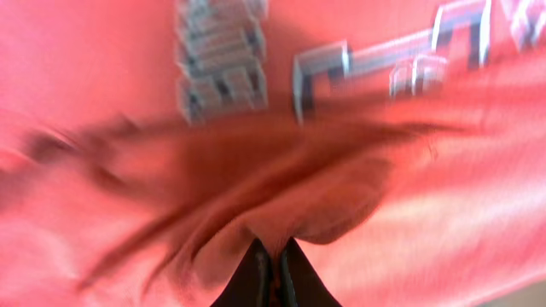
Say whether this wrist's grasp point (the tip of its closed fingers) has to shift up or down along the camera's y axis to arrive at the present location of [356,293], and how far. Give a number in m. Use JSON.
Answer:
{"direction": "down", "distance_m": 0.042}

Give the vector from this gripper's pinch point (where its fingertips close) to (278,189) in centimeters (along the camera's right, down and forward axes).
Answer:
(0.3, -1.5, 4.8)

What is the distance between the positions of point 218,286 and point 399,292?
0.098 metres

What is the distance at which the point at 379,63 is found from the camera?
139mm

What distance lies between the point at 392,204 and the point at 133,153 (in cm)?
13.8

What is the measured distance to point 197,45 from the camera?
0.141m

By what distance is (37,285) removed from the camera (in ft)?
0.514

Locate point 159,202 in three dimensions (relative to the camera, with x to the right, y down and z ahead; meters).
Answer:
(-0.061, 0.026, 0.147)

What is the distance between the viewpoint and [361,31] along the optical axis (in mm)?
139

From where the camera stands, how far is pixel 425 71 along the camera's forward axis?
0.138 metres

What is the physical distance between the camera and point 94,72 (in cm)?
14.5

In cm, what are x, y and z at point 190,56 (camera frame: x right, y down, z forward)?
(-4.3, -5.0, 14.2)

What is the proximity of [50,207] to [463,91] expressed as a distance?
0.225 meters

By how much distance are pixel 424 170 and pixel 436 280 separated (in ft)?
0.205

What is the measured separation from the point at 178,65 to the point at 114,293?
0.433 ft

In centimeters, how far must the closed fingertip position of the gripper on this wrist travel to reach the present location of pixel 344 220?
5.7

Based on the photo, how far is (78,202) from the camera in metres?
0.147

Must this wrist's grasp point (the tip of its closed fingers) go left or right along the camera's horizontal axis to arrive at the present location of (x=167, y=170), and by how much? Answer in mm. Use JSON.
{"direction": "left", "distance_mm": 56}

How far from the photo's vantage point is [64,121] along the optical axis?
0.493 feet

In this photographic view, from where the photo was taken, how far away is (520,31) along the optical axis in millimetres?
137

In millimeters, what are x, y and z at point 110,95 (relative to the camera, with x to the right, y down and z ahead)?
(-88, -31, 146)

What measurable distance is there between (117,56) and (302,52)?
0.096 metres
